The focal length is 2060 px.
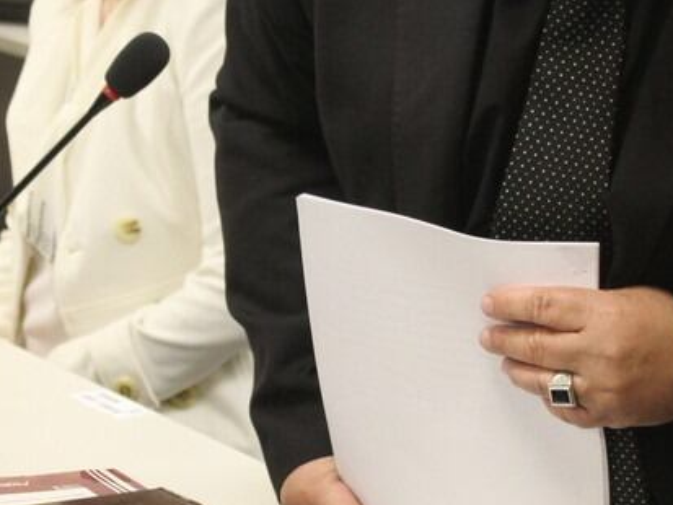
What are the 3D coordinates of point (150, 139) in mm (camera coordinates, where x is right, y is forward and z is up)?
(-250, 2786, 153)

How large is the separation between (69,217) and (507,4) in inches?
53.2

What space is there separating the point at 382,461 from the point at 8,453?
596 mm

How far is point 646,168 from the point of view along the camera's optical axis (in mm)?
1560

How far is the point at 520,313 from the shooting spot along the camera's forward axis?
4.95 feet

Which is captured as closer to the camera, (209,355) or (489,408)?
(489,408)

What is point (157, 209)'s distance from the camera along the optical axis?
2.81 m

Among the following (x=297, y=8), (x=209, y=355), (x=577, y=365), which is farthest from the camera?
(x=209, y=355)

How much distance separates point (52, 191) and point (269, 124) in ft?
3.66

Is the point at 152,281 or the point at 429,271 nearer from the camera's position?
the point at 429,271

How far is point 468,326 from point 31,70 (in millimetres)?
1636

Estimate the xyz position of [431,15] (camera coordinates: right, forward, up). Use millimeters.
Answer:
(76, 1666, 192)

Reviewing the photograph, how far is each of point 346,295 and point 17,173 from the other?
5.15ft

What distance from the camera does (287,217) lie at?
184 centimetres

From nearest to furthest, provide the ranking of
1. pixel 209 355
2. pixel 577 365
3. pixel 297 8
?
pixel 577 365 < pixel 297 8 < pixel 209 355

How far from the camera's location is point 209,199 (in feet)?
8.98

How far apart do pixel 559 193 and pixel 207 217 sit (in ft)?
3.91

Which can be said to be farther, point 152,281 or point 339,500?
point 152,281

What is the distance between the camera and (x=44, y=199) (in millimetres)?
2958

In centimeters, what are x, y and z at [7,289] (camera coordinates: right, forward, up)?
(-49, 310, -5)

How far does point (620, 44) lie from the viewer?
5.23 ft

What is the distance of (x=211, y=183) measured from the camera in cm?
269

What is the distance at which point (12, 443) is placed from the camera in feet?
7.17
